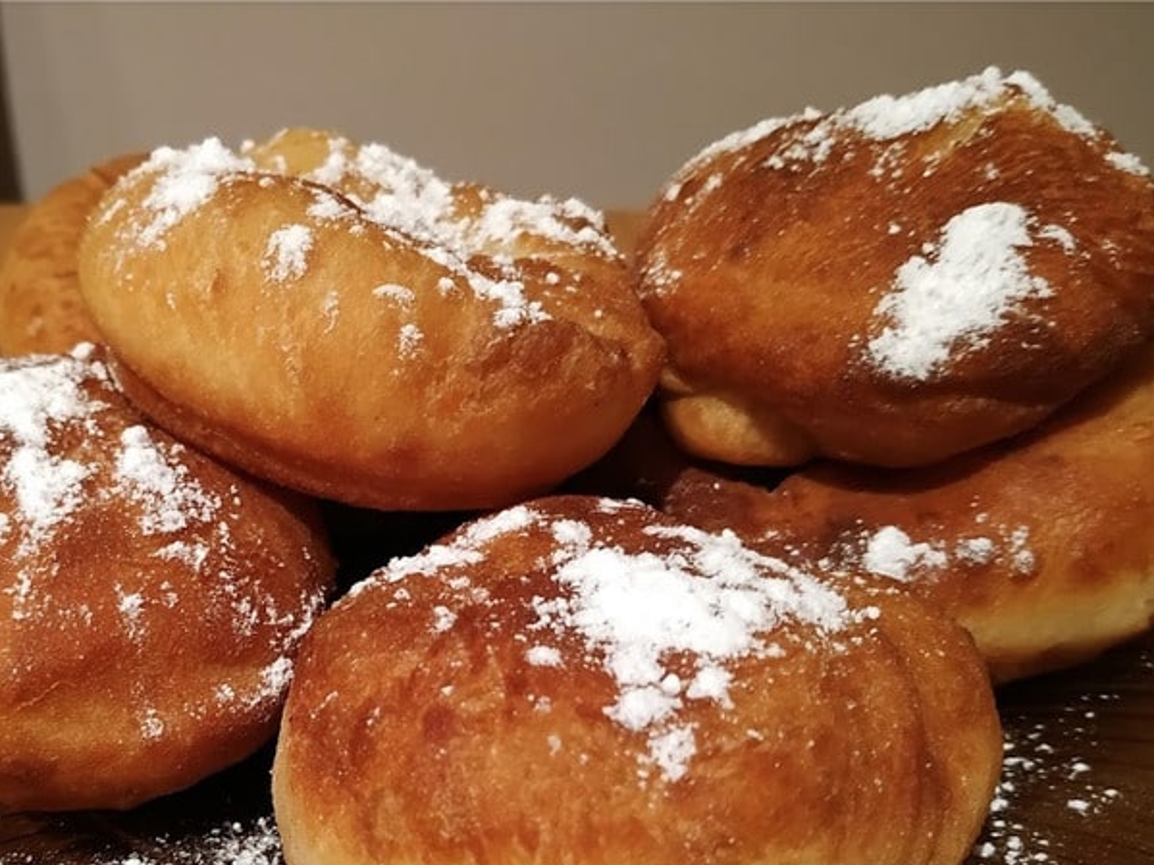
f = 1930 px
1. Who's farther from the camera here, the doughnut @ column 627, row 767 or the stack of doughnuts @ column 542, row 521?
the stack of doughnuts
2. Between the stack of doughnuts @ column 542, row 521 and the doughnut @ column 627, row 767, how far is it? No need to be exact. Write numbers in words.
five centimetres
